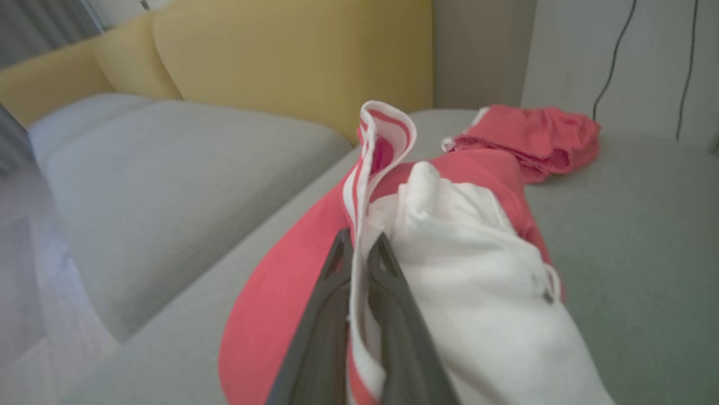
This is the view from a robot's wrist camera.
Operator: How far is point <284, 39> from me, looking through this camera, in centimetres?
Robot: 62.2 centimeters
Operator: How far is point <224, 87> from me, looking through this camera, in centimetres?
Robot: 90.2 centimeters
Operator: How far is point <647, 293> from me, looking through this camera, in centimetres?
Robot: 20.7 centimeters
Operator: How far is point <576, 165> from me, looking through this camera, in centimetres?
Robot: 31.5 centimeters
